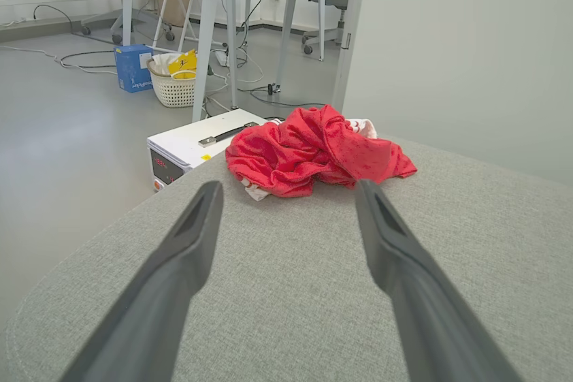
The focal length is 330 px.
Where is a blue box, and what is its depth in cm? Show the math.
Position in the image: (132, 55)
Opposite edges: (133, 45), (134, 92)
Size in the image = sqrt((134 - 133)^2 + (92 - 45)^2) = 47 px
True size: about 21.0 cm
Depth = focal length * true size / size in the image = 330 * 21.0 / 47 = 147.4 cm
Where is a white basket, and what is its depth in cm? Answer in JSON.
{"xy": [175, 89], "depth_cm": 142.3}
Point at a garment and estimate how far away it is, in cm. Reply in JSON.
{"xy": [326, 148], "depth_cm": 32.4}
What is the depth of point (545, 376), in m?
0.21
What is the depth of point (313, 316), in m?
0.24
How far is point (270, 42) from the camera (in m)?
2.74
